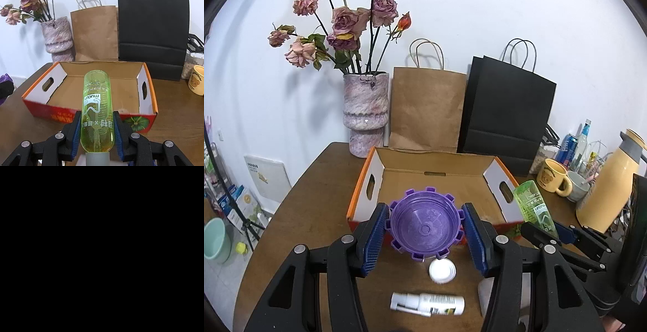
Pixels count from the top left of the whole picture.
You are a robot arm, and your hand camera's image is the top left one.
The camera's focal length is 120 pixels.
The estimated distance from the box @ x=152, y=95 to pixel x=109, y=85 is 150 mm.
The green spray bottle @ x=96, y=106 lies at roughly 103 mm from the camera.
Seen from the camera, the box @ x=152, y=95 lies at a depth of 232 mm.
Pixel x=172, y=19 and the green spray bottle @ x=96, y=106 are 371 mm apart.
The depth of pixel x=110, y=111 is 106 mm.
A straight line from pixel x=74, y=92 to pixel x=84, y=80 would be 252 mm long.
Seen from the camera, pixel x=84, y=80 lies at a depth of 132 mm.
